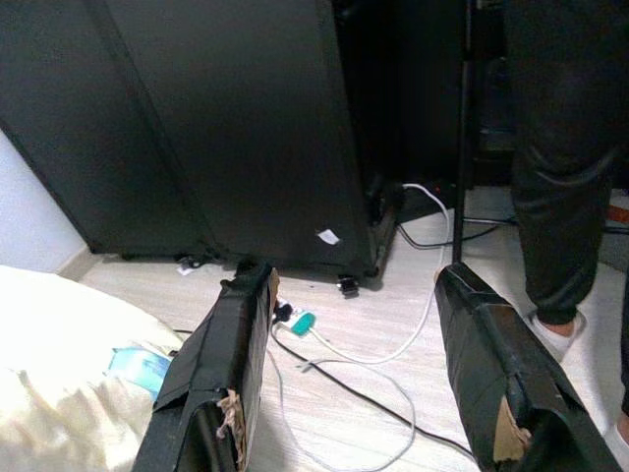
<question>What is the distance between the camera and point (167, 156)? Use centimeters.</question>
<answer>84.7 cm</answer>
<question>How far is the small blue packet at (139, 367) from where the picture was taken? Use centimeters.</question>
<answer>35.2 cm</answer>
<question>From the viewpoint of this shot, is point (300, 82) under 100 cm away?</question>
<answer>yes</answer>
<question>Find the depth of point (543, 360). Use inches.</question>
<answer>2.7 in</answer>
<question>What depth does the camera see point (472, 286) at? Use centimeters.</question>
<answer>8.5 cm</answer>
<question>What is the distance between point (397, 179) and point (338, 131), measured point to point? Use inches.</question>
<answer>15.1 in</answer>
